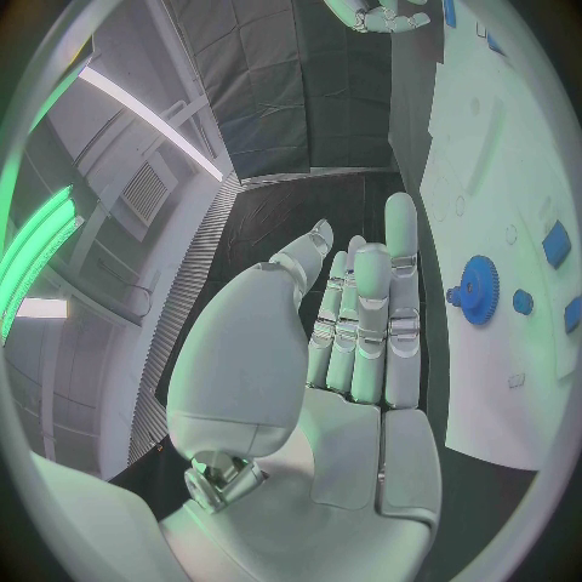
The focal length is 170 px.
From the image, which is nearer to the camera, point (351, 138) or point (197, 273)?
point (351, 138)

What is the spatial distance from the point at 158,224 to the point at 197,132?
43.22 inches

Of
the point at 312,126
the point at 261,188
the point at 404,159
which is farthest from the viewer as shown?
the point at 261,188

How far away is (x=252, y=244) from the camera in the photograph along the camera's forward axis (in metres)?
1.054

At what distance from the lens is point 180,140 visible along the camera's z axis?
1.019m

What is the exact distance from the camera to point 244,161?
108.4 cm

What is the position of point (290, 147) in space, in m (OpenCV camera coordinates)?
(-0.024, -0.805, 0.971)

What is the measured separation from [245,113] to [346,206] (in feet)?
2.690

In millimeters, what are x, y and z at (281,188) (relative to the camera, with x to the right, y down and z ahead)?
(-89, -620, 1131)

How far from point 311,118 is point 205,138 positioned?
1713 millimetres

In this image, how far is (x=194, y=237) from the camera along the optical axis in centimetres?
140.1

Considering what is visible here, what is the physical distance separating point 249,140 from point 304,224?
654mm

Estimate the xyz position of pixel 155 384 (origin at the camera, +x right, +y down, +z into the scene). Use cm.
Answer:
(-133.1, 71.5, 115.7)

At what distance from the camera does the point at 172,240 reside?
151.9 centimetres

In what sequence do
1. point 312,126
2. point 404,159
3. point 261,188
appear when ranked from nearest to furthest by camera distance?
point 404,159 → point 312,126 → point 261,188

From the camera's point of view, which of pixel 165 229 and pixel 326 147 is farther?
pixel 165 229

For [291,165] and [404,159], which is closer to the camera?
[404,159]

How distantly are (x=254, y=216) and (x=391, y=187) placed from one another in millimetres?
964

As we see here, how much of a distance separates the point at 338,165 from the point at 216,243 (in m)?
1.084

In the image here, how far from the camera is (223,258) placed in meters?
1.116

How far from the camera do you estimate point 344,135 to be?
87.2 centimetres

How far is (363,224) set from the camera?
2.783 feet

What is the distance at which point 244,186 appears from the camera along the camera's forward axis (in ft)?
4.243
